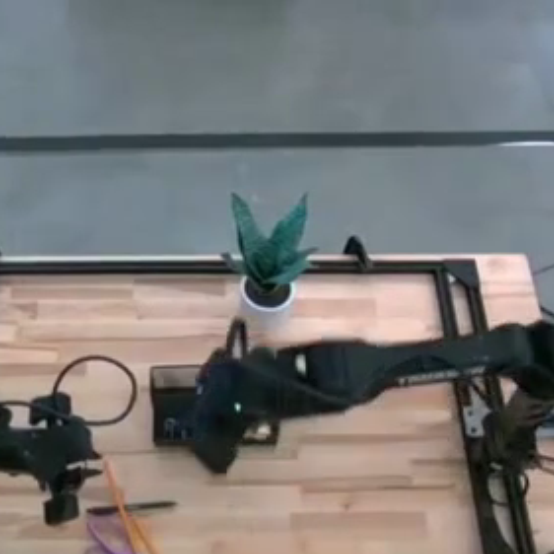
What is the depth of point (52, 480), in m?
0.873
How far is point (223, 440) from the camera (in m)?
0.780
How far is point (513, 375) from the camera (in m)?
0.645
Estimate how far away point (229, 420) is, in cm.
80.2
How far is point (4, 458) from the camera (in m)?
0.760
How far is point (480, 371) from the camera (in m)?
0.644
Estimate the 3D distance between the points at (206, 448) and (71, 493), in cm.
21.2
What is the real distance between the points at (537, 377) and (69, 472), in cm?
59.2
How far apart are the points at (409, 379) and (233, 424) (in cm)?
23.5
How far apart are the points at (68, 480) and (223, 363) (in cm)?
31.1
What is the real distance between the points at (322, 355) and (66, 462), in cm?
38.0
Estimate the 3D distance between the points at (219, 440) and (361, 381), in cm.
20.2
